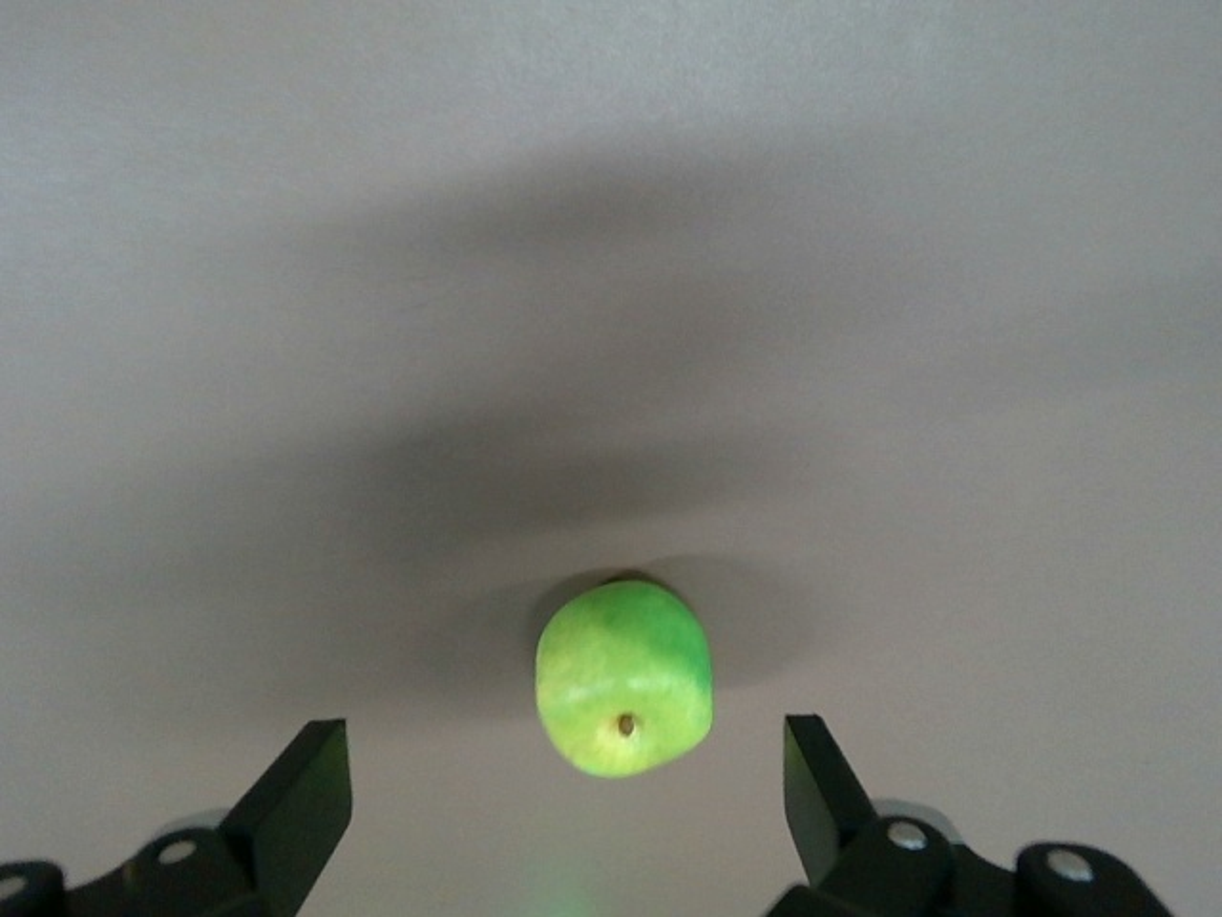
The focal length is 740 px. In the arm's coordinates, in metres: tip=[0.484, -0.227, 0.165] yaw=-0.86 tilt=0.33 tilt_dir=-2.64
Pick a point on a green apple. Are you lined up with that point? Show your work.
Green apple: at (621, 660)
Where the gripper would land: (612, 432)
Error right in the image ≈ 0.006 m
Error up in the image ≈ -0.075 m
Image right, in the arm's axes = (cos(yaw), sin(yaw)) = (cos(-0.86), sin(-0.86)) = (0.652, -0.758)
Image up, in the arm's axes = (-sin(yaw), cos(yaw)) = (0.758, 0.652)
Move = error right · image right + error up · image up = 0.006 · (0.652, -0.758) + (-0.075) · (0.758, 0.652) = (-0.053, -0.053) m
Goal = tip + move = (0.484, -0.227) + (-0.053, -0.053) = (0.431, -0.280) m
Length of the move = √((-0.053)² + (-0.053)²) = 0.075 m
Lined up (within 0.02 m)? 0.075 ≥ 0.02, so no
